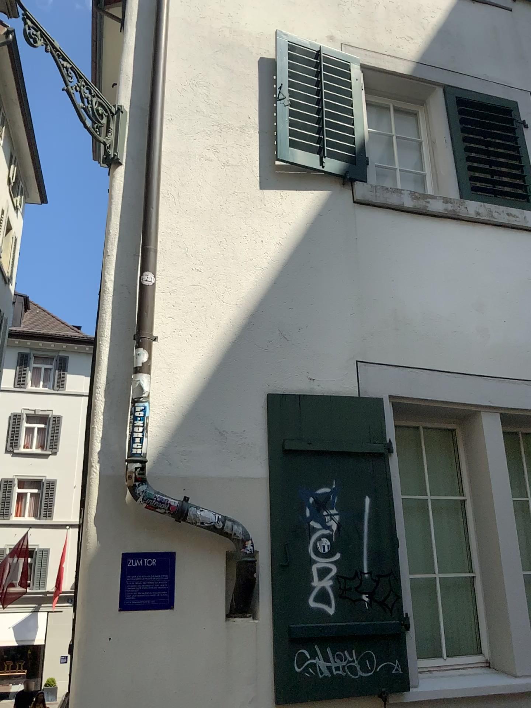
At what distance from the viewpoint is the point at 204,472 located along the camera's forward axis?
3359 mm

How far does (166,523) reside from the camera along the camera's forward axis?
3178mm

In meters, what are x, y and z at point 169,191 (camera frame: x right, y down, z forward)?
(-0.64, -1.06, 3.89)

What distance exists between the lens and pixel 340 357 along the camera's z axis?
12.7ft

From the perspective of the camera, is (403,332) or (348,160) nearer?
(403,332)

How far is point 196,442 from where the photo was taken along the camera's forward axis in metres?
3.41

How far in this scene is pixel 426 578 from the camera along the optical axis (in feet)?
13.0

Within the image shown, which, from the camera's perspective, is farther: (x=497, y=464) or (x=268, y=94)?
(x=268, y=94)

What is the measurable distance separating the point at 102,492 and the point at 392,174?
125 inches

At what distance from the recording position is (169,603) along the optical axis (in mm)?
3064

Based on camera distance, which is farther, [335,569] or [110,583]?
[335,569]

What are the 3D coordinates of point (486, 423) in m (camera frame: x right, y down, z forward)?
(1.51, 0.49, 4.04)

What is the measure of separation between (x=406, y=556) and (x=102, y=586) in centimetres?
193

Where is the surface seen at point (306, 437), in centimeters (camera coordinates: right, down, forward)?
(24, 52, 359)

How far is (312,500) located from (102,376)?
141 centimetres

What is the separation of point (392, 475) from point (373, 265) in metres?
1.45

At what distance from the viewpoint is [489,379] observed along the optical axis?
4.13m

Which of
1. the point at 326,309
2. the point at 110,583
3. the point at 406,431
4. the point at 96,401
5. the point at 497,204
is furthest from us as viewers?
the point at 497,204

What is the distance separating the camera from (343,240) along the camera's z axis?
4164mm

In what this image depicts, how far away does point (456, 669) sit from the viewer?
145 inches

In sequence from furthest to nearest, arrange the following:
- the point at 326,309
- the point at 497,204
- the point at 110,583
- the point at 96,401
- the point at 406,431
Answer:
the point at 497,204, the point at 406,431, the point at 326,309, the point at 96,401, the point at 110,583

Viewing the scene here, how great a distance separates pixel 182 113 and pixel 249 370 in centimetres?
190

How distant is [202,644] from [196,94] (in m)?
3.55
